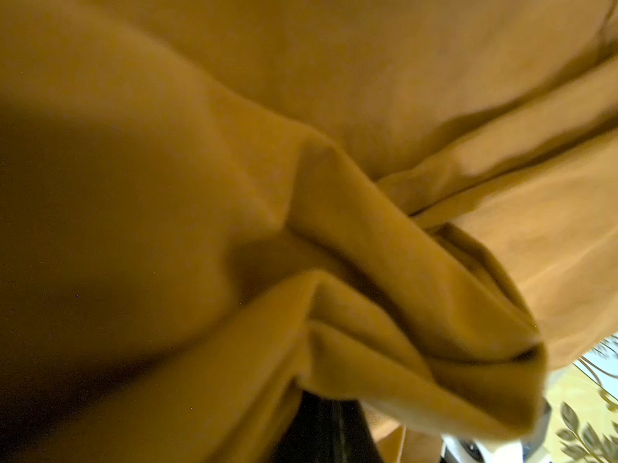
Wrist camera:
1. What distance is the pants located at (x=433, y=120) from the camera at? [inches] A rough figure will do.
3
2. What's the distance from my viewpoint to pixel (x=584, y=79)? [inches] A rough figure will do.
3
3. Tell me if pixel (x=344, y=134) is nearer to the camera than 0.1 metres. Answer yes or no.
yes
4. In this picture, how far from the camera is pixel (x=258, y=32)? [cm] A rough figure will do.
5
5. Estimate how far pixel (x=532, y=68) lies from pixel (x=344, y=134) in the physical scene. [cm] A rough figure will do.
6
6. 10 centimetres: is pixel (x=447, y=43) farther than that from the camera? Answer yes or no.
no
